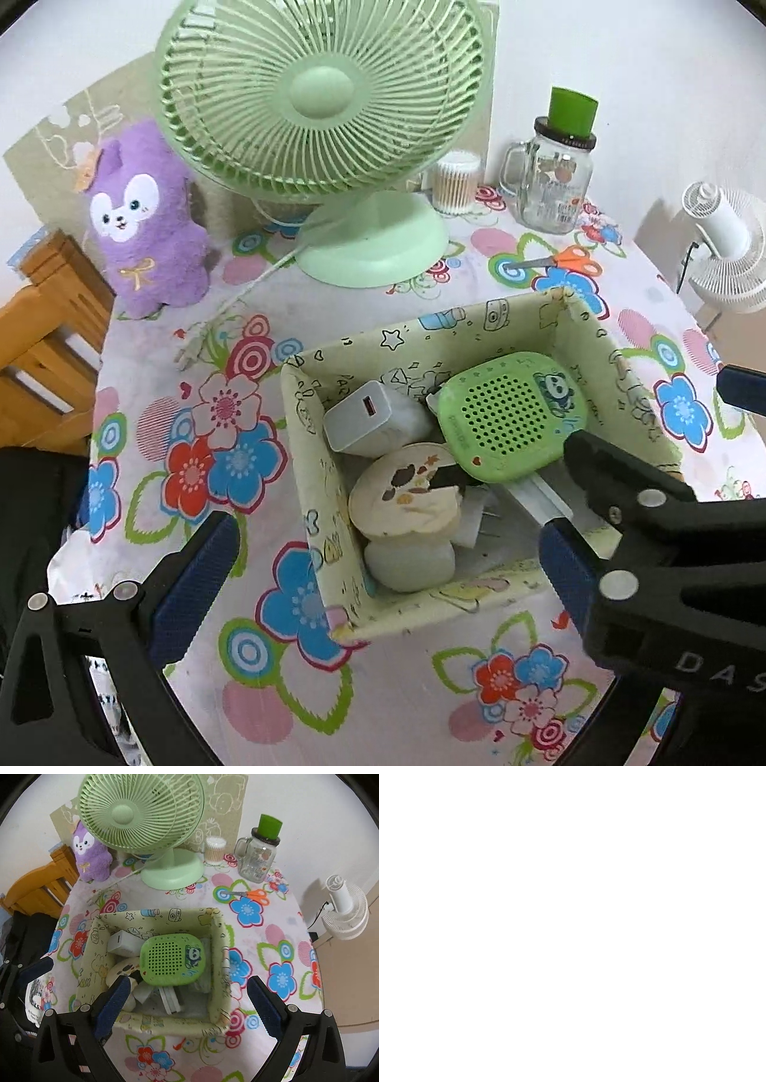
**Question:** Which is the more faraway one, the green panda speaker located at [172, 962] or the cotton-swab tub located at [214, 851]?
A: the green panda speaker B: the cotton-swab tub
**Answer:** B: the cotton-swab tub

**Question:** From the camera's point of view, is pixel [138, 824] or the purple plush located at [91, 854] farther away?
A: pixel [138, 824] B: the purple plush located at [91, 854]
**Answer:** B: the purple plush located at [91, 854]

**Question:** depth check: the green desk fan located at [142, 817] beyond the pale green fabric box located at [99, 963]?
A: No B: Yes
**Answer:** A: No

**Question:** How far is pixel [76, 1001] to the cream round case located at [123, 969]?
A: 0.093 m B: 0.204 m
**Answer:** A: 0.093 m

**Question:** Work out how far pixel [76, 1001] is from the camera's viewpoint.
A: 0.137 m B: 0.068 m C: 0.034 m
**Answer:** A: 0.137 m

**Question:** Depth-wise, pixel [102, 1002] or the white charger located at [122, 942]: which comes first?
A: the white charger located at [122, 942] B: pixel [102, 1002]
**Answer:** B: pixel [102, 1002]

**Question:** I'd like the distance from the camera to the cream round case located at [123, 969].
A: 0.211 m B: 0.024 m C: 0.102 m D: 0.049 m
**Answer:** A: 0.211 m

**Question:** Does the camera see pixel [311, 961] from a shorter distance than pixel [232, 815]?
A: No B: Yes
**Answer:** B: Yes

